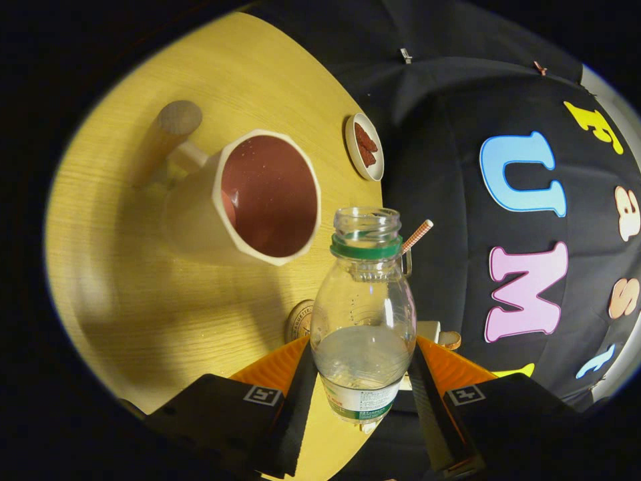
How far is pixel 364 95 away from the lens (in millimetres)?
721

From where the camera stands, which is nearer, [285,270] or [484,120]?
[285,270]

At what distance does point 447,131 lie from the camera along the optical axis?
0.547m

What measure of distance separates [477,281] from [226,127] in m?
0.693

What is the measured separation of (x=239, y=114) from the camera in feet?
0.722

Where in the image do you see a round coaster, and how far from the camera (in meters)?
(300,321), 0.259 meters

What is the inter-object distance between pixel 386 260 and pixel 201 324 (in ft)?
0.561

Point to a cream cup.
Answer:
(253, 197)

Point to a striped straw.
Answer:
[417,235]

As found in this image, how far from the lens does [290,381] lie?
84 mm

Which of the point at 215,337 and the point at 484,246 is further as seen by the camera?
the point at 484,246

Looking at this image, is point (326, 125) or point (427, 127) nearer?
point (326, 125)

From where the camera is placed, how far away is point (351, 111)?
1.754ft

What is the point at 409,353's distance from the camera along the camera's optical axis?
0.315ft

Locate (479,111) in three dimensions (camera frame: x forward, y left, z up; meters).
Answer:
(0.470, -0.505, 0.533)

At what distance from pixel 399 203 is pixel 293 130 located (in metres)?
0.446

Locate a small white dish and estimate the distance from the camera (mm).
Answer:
(364, 145), 503 mm

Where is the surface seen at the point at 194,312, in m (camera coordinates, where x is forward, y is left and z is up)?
(0.159, 0.114, -0.068)

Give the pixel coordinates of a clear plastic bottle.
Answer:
(364, 294)

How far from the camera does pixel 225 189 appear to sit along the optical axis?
6.74 inches

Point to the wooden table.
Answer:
[132,280]

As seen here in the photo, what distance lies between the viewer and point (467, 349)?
498 mm

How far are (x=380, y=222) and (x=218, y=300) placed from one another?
17.1 centimetres
